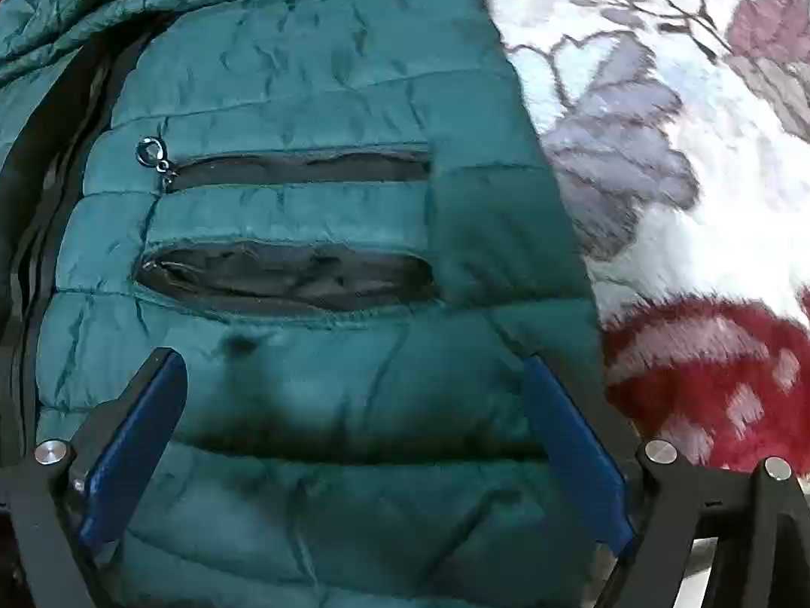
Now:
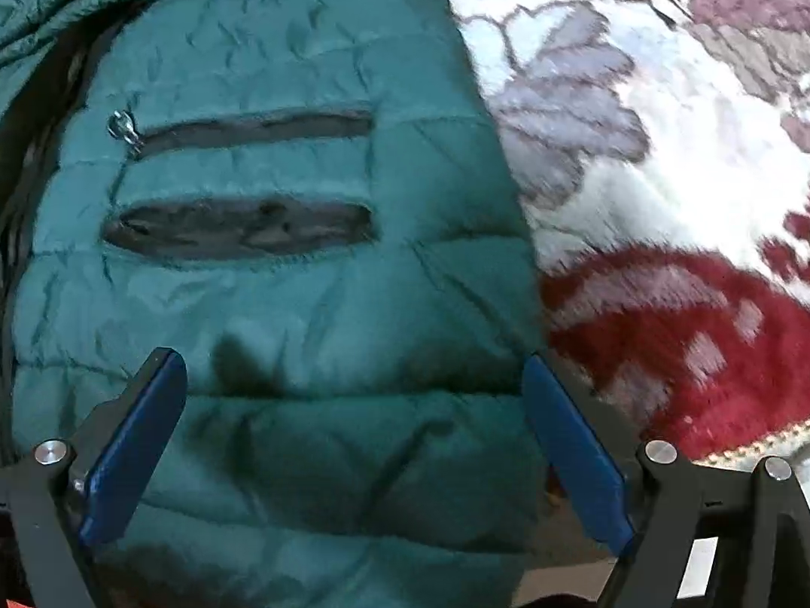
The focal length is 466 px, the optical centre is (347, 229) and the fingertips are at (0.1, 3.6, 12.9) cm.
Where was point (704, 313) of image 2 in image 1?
[747, 365]
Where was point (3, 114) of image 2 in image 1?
[21, 129]
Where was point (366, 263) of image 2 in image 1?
[430, 324]
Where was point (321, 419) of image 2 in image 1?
[382, 486]
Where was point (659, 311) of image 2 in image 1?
[706, 364]
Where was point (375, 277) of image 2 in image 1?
[440, 340]
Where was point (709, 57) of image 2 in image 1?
[750, 94]
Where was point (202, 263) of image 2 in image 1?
[248, 316]
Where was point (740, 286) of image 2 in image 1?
[780, 336]
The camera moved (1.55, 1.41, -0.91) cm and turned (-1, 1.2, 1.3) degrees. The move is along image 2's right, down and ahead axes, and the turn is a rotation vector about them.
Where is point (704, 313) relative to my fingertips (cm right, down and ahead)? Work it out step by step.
Same point in image 1: (747, 365)
Lens distortion: too large to triangulate
Depth: about 13.4 cm
Right of the camera: about 13.3 cm
Down from the camera: about 3.1 cm
Offset = (right, down, depth) - fingertips = (13.3, 3.1, 13.4) - (0.1, 3.6, 12.9) = (13.2, -0.5, 0.5) cm
Would the fingertips close on that exact spot? no
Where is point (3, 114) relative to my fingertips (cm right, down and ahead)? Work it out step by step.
Same point in image 1: (21, 129)
Lens distortion: too large to triangulate
Depth: about 21.5 cm
Right of the camera: about -20.5 cm
Down from the camera: about -6.8 cm
Offset = (right, down, depth) - fingertips = (-20.5, -6.8, 21.5) - (0.1, 3.6, 12.9) = (-20.6, -10.4, 8.6) cm
Would the fingertips close on that exact spot? no
